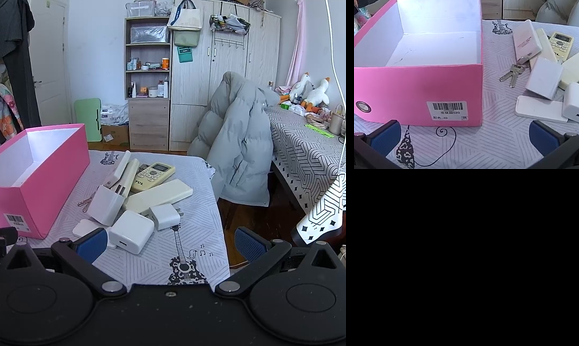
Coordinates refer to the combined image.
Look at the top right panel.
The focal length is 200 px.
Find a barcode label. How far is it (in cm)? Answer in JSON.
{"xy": [448, 110], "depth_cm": 24.7}
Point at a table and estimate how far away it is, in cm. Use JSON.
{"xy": [487, 151], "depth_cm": 23.8}
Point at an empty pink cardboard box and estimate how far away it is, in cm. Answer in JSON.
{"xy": [418, 89], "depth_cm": 22.6}
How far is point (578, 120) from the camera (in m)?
0.252
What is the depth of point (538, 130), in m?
0.118
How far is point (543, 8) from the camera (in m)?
1.063
